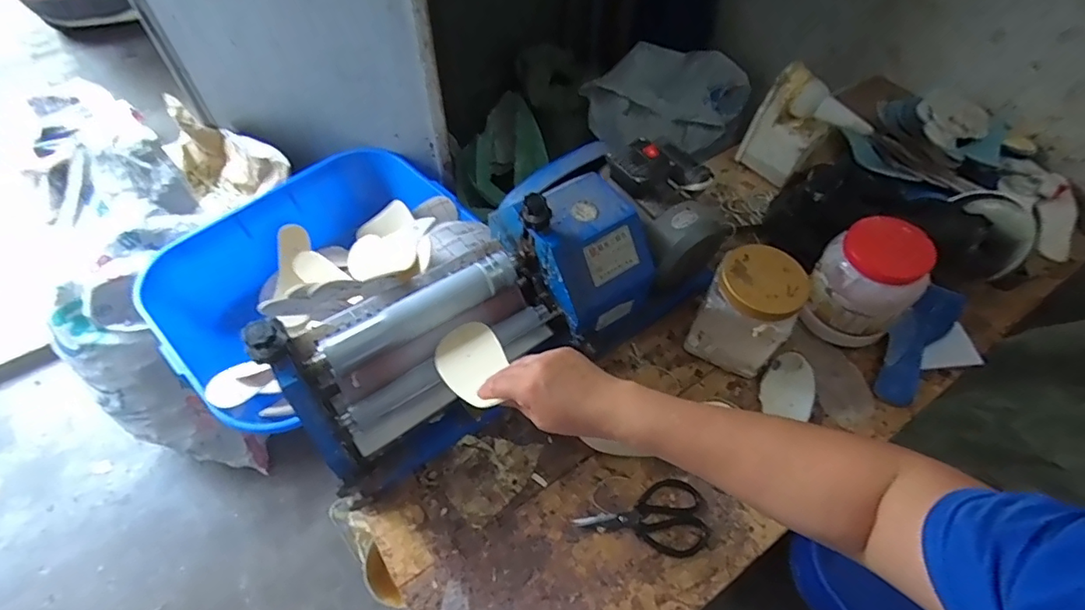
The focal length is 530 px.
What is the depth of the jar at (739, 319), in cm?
78.5
